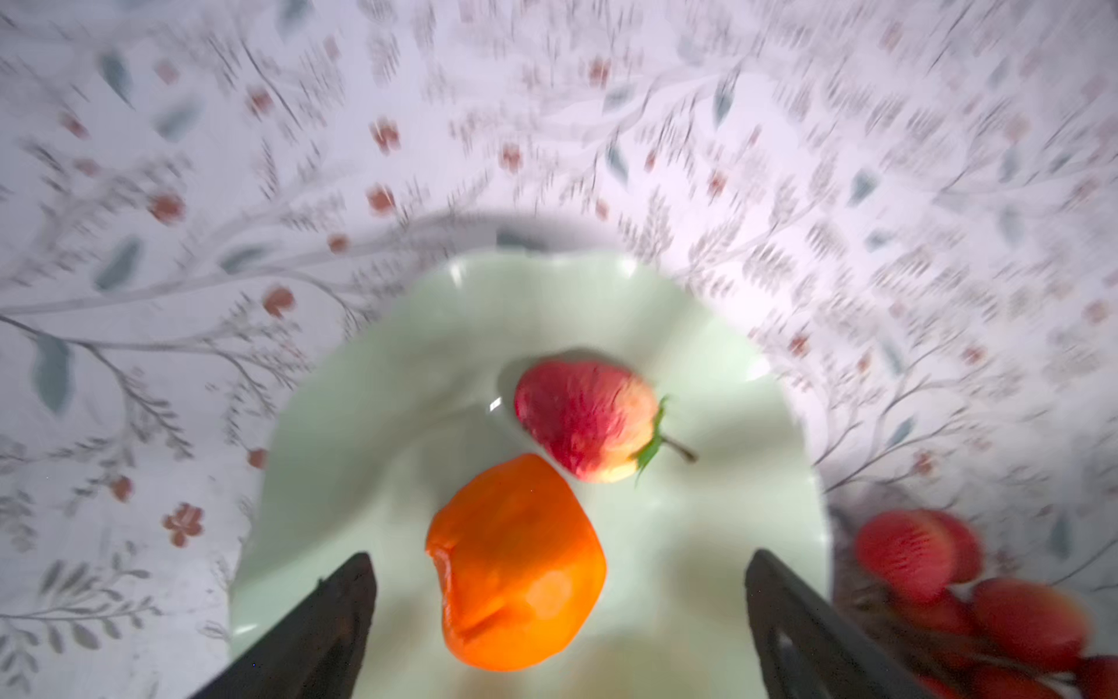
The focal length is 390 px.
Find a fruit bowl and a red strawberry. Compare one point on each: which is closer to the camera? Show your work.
Fruit bowl: pixel (397, 420), depth: about 17.2 cm
Red strawberry: pixel (902, 547), depth: about 19.7 cm
Depths: 17.2 < 19.7
Answer: fruit bowl
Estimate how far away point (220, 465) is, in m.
0.187
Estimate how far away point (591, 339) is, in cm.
19.3
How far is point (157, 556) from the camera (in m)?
0.176
